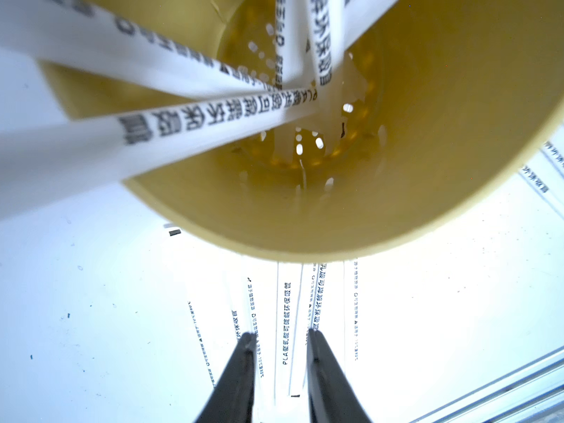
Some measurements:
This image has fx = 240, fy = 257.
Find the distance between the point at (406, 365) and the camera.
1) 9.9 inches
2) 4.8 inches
1

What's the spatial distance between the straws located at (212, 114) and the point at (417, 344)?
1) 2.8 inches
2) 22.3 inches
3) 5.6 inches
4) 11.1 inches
4

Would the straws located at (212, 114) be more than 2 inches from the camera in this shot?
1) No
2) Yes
2

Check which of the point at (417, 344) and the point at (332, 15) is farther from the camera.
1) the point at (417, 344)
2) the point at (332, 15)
1

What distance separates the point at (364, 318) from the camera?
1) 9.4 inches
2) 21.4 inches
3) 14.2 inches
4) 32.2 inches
1

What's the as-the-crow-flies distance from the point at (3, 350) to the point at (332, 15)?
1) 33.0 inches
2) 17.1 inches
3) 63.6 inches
2

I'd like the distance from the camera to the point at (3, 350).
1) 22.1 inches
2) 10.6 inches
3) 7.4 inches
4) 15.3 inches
2

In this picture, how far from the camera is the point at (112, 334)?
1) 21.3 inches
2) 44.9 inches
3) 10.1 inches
3

